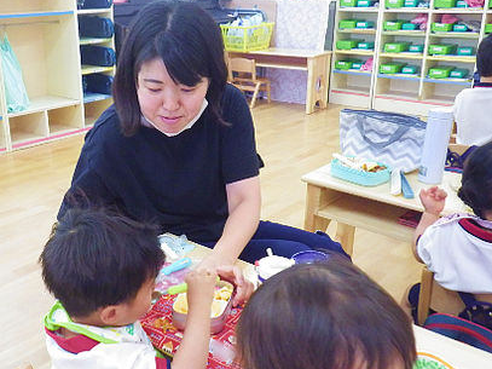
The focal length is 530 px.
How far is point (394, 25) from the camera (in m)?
5.109
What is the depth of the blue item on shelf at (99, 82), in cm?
496.1
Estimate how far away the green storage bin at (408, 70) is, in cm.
519.9
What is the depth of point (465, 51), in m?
4.816
